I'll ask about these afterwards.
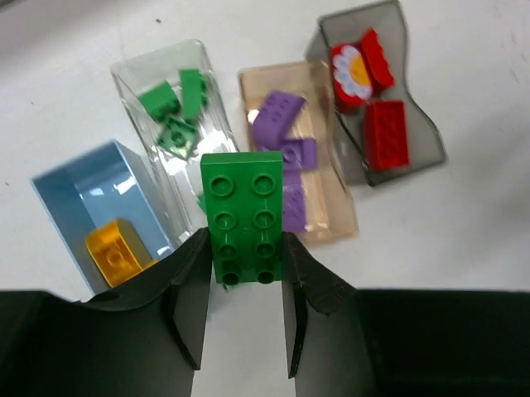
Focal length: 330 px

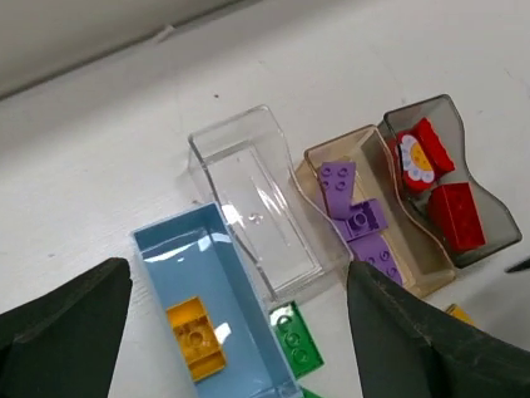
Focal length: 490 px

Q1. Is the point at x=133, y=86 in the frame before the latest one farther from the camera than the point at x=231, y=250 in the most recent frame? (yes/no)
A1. no

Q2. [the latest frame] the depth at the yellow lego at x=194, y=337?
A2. about 39.4 centimetres

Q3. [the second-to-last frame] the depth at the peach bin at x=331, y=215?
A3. about 35.3 centimetres

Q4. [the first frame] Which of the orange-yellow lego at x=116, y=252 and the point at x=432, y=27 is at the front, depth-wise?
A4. the orange-yellow lego at x=116, y=252

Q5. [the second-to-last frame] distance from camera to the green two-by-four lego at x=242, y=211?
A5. about 13.3 centimetres

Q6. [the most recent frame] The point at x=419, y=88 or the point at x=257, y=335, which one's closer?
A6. the point at x=257, y=335

